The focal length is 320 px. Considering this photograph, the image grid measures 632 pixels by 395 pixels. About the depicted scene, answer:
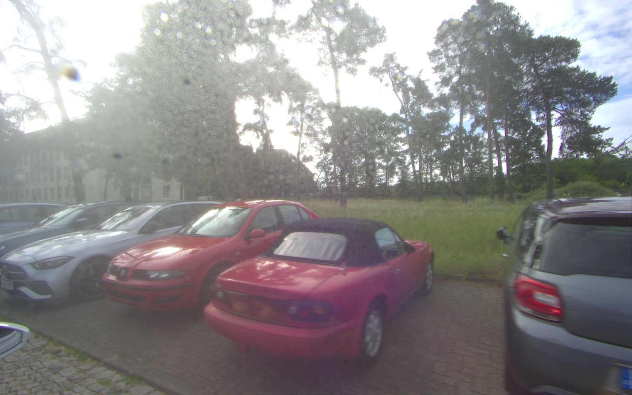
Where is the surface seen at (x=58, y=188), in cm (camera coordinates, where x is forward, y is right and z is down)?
(6258, -5000, -287)

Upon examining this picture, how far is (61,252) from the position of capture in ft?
15.8

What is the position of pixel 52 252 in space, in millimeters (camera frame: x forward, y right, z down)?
(4829, -3949, 712)

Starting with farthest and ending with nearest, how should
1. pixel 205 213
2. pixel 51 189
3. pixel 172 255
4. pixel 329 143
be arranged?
pixel 51 189, pixel 329 143, pixel 205 213, pixel 172 255

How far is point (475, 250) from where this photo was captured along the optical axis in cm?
710

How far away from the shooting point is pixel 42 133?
22.9 meters

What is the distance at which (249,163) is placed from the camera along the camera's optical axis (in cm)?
1622

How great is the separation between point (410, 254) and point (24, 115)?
2809cm

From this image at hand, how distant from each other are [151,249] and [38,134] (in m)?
25.7

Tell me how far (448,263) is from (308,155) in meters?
54.0

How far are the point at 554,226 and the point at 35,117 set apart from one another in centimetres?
2914

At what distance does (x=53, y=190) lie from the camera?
63.6m

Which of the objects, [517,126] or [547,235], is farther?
[517,126]

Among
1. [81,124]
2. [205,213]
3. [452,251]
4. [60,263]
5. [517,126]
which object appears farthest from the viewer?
[517,126]

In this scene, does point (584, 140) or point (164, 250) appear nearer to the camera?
point (164, 250)

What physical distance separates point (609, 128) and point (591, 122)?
198 cm

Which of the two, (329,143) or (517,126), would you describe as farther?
(329,143)

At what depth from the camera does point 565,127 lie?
38485 mm

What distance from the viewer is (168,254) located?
4219 millimetres

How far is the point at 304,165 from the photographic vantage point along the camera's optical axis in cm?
5730

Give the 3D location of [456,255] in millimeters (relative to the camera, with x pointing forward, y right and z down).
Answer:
(6567, 2854, 1009)

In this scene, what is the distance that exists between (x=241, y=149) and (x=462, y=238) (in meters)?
11.4

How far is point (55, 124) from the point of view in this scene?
2505cm
